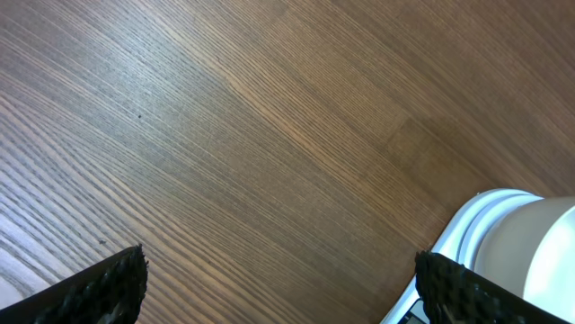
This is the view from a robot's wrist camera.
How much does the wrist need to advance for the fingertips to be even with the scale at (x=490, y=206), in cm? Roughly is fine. 16 centimeters.
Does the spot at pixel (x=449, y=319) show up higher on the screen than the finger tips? No.
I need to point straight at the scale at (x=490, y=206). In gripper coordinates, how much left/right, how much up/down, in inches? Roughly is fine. 8 inches right / 4 inches down.
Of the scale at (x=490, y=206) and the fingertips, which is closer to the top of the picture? The scale at (x=490, y=206).
